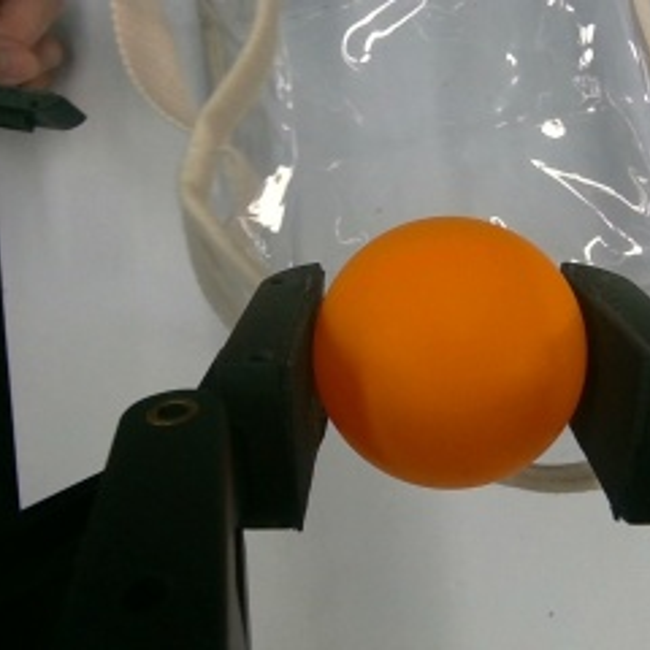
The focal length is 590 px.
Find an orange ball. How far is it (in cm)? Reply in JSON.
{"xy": [450, 350], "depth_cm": 8.6}
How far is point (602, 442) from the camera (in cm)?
9.0
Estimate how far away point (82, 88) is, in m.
0.356
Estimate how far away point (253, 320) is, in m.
0.089
